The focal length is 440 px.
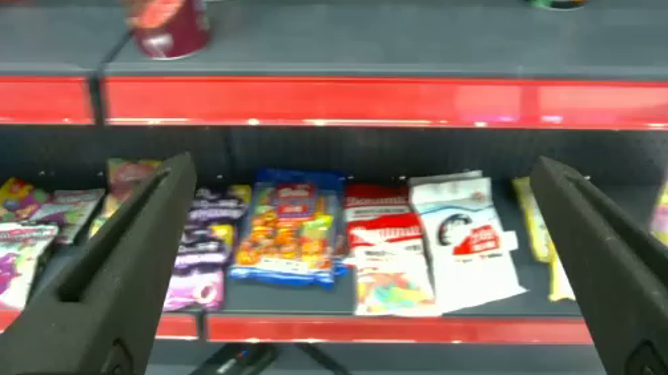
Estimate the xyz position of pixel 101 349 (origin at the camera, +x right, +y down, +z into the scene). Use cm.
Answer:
(-4.0, 2.8, 7.4)

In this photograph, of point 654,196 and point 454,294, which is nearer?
point 454,294

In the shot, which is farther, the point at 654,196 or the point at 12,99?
the point at 654,196

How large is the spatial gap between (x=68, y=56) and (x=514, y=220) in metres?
0.694

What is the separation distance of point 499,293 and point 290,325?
1.038 ft

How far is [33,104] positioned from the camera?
368mm

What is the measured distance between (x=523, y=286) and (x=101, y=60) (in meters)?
0.634

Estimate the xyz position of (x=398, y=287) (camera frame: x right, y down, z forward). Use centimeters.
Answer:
(9.7, 15.0, 65.4)

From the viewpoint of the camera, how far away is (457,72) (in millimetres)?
354

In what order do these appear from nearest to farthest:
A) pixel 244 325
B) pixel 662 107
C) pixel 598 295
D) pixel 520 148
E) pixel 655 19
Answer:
pixel 598 295 → pixel 662 107 → pixel 655 19 → pixel 244 325 → pixel 520 148

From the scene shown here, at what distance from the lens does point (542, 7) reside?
0.454 meters

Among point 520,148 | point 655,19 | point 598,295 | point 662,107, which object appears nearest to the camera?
point 598,295

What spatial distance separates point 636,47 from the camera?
15.25 inches

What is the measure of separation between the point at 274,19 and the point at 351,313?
1.367 feet

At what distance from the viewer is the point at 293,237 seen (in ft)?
2.286

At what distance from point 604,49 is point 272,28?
0.300 metres

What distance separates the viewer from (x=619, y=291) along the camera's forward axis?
9.1 cm

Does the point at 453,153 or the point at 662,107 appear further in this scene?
the point at 453,153

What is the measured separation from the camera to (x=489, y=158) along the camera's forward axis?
0.801 metres

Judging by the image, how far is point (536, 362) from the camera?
3.168 feet

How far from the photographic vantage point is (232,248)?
27.83 inches

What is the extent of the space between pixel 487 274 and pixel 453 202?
0.422 ft

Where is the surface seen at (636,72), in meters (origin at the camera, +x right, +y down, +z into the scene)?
(0.245, -0.093, 0.353)
